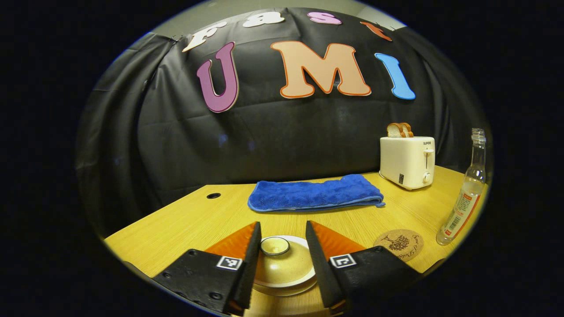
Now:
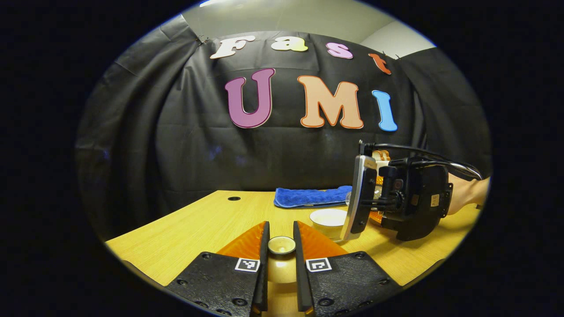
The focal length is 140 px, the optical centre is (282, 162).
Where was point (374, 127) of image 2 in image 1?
[386, 94]
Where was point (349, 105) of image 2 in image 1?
[347, 67]
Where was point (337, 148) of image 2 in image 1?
[339, 122]
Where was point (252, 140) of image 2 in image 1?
[229, 125]
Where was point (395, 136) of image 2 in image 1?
[415, 106]
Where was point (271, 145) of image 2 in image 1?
[251, 127]
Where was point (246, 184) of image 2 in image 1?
[233, 176]
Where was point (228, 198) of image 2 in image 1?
[207, 196]
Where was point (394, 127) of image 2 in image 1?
[411, 94]
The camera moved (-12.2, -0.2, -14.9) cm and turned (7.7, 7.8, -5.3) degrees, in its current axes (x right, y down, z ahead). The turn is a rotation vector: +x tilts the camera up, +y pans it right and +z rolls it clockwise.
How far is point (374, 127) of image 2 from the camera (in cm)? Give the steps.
In image 1: (386, 94)
Lens distortion: too large to triangulate
Depth by eye: about 62.6 cm
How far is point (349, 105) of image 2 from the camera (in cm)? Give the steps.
In image 1: (347, 67)
Lens distortion: too large to triangulate
Depth by eye: about 61.2 cm
